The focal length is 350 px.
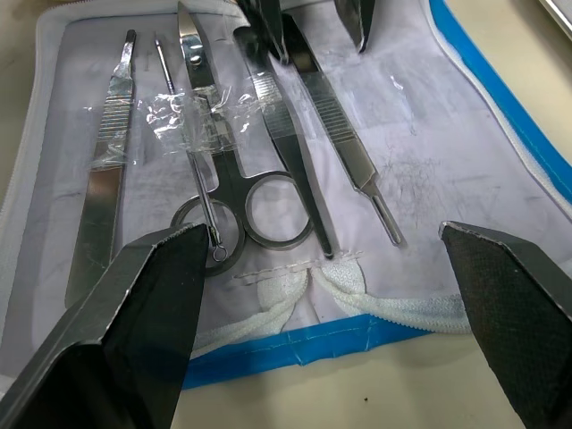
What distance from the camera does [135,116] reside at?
0.124 metres

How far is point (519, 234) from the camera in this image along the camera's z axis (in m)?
0.103

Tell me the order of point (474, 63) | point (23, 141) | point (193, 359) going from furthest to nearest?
point (474, 63)
point (23, 141)
point (193, 359)

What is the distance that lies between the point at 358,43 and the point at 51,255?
0.438ft

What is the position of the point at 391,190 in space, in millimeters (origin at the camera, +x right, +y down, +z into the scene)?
(34, -6, 115)

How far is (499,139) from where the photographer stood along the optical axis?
12.3 centimetres

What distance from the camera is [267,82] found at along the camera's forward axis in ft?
0.445

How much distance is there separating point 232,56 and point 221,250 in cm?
8.3

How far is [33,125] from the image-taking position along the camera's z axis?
0.117 meters

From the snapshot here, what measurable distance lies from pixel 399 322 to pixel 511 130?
8.1 cm

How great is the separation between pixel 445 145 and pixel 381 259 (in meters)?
0.051

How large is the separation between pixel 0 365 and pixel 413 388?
101 millimetres

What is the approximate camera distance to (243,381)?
0.290 ft

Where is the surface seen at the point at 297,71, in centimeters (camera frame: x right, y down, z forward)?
(0.4, -5.5, 14.0)

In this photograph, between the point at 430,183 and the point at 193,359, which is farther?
the point at 430,183

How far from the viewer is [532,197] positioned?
109 millimetres

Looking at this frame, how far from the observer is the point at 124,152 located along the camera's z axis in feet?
0.381

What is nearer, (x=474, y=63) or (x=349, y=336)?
(x=349, y=336)

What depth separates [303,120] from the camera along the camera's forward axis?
0.128 metres

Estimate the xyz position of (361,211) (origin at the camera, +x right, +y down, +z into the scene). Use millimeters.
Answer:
(23, 0, 112)

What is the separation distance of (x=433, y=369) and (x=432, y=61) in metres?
0.117

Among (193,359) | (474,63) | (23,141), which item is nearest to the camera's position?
(193,359)

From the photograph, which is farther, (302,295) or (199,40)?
(199,40)
